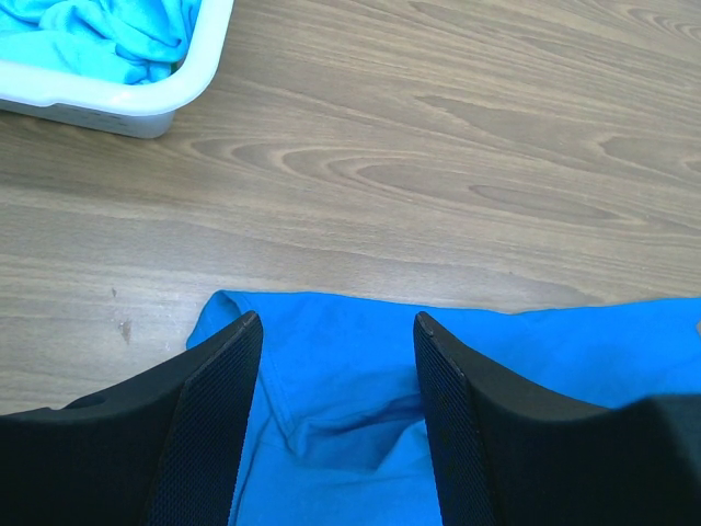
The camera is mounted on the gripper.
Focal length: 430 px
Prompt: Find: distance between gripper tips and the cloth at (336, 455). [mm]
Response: approximately 161 millimetres

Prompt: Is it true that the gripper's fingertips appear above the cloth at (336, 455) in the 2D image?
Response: yes

